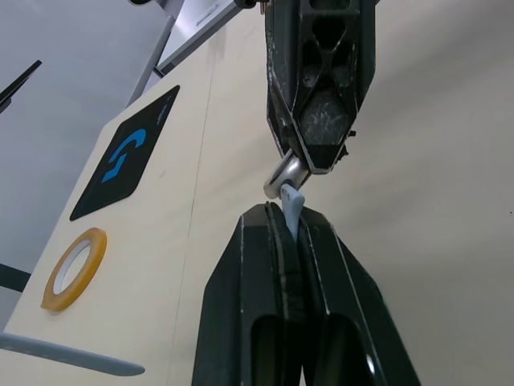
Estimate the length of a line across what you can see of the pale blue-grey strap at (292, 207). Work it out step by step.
Physical size: about 1.3 cm
Opposite edges: (292, 186), (292, 237)
Apparent size = 237 - 186 = 51 px
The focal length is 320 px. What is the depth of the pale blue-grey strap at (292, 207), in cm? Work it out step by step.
Depth = focal length * physical size / apparent size = 320 * 1.3 / 51 = 8.2 cm
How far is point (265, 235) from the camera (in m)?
0.071
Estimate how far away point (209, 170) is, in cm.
38.7
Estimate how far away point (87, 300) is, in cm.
41.9
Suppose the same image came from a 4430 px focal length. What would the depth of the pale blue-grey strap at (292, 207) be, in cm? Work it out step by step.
Depth = focal length * physical size / apparent size = 4430 * 1.3 / 51 = 112.9 cm
